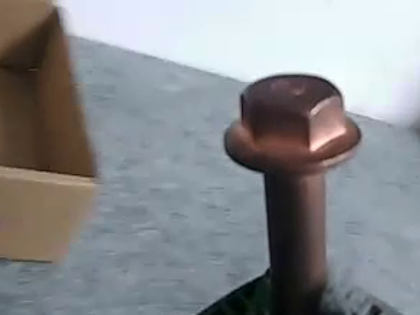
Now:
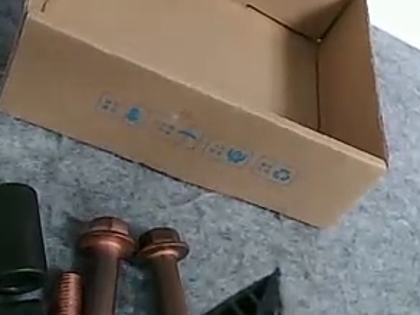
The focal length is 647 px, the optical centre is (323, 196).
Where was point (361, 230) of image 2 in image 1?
[104, 252]
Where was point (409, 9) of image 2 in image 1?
[130, 20]
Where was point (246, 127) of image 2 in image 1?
out of view
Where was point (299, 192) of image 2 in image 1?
[13, 232]
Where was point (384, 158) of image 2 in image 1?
[95, 176]
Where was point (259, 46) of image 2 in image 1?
out of view
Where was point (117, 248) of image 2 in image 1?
out of view
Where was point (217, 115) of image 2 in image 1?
out of view
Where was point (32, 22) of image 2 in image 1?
out of view
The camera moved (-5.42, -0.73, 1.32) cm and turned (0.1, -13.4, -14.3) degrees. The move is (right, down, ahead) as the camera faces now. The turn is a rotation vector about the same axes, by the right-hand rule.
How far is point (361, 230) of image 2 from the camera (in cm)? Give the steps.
Match in image 1: (104, 252)
Lens distortion: small
Without the rotation = (104, 252) rotated by (-0.1, 13.4, 14.3) degrees = (255, 215)
Parallax in x = 255 - 361 = -106 px
Pixels from centre = 255 - 323 = -68 px
Depth = (focal length * move right - pixels from centre * move ahead) / parallax = (647 * (-5.42) - (-68) * 1.32) / (-106) = (-3506.74 - (-89.76)) / (-106) = -3416.98 / (-106) = 32.2 cm
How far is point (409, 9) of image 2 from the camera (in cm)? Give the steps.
Match in image 1: (130, 20)
Lens distortion: small
Without the rotation = (130, 20) rotated by (-0.1, 13.4, 14.3) degrees = (332, 5)
Parallax in x = 332 - 409 = -77 px
Pixels from centre = 332 - 323 = 9 px
Depth = (focal length * move right - pixels from centre * move ahead) / parallax = (647 * (-5.42) - 9 * 1.32) / (-77) = (-3506.74 - 11.88) / (-77) = -3518.62 / (-77) = 45.7 cm
